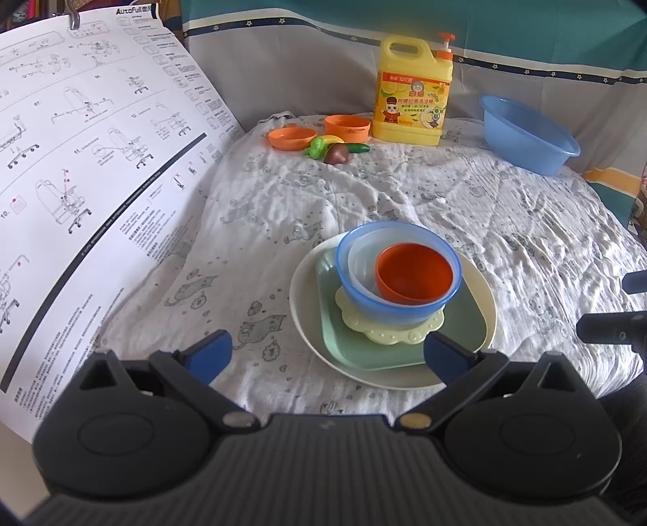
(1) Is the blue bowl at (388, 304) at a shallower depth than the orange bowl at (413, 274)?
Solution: Yes.
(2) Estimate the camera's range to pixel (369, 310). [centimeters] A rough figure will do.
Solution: Roughly 22 centimeters.
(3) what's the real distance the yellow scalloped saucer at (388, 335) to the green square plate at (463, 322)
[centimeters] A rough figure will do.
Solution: The distance is about 7 centimeters.
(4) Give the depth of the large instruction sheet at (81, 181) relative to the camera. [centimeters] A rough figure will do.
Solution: It's roughly 27 centimeters from the lens.
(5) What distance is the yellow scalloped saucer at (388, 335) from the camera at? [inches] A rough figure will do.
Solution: It's about 9 inches away.
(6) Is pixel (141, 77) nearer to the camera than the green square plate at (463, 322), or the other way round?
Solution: the green square plate at (463, 322)
